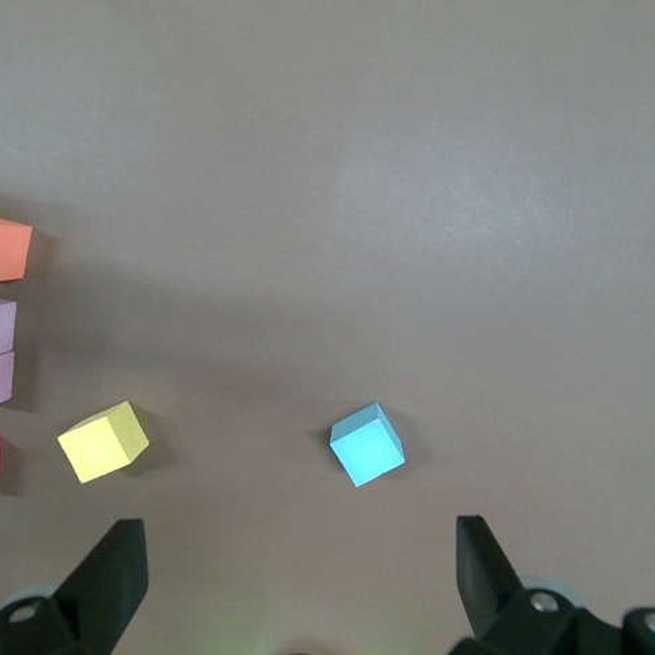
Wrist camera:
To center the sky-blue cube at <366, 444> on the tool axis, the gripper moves 5 cm right and 11 cm down.
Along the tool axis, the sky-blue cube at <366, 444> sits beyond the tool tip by 40 cm.
